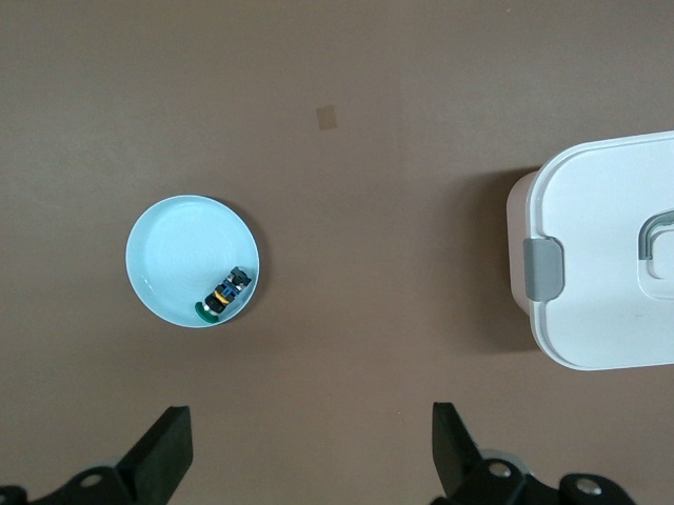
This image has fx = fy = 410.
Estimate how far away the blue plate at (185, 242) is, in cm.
57.5
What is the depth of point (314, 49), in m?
0.523
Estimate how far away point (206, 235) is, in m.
0.565
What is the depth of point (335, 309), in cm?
57.9
